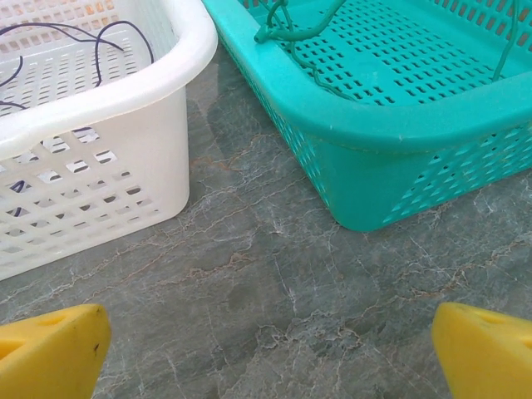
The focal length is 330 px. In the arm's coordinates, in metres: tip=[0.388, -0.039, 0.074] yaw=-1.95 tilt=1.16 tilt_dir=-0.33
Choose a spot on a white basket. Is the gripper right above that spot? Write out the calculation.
White basket: pixel (100, 183)
Where the gripper would land: (287, 368)
Error right in the image ≈ -0.068 m
Error up in the image ≈ 0.056 m
Image right, in the arm's axes = (cos(yaw), sin(yaw)) = (cos(-1.95), sin(-1.95)) = (-0.370, -0.929)
Image up, in the arm's axes = (-sin(yaw), cos(yaw)) = (0.929, -0.370)
Move = error right * image right + error up * image up = -0.068 * (-0.370, -0.929) + 0.056 * (0.929, -0.370) = (0.077, 0.042) m
Target = tip + move = (0.388, -0.039) + (0.077, 0.042) = (0.465, 0.003) m
Distance to move = sqrt(0.077^2 + 0.042^2) = 0.088 m
Lined up (within 0.02 m)? 0.088 >= 0.02, so no
